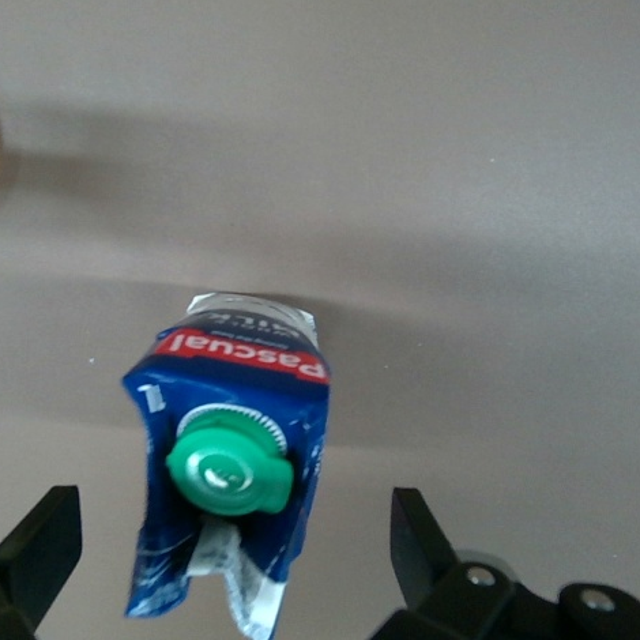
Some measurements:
> To point directly at the carton at [237, 395], which way does the arm need to shift in the wrist camera view, upward or downward?
up
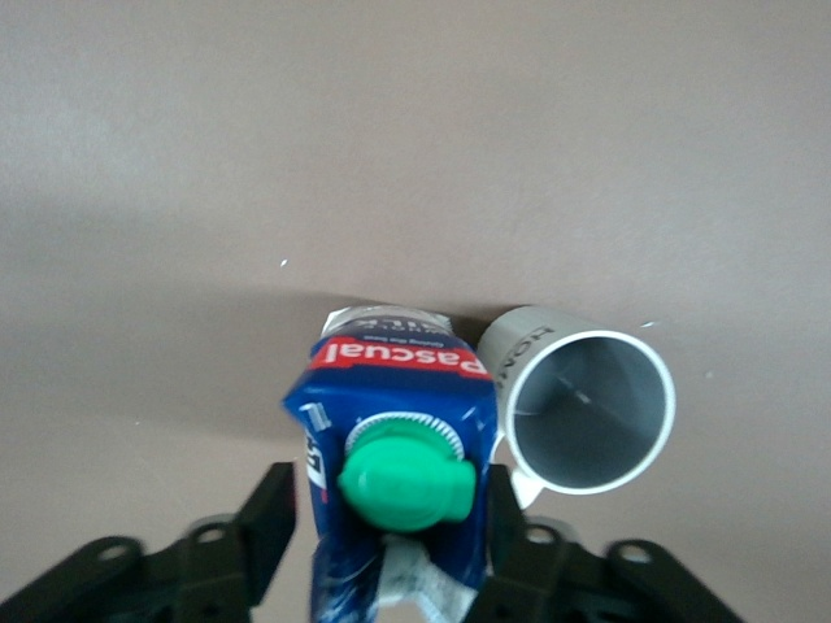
> To point directly at the milk at [390, 390], which way does the arm need to shift in the wrist camera view, upward or downward?
up
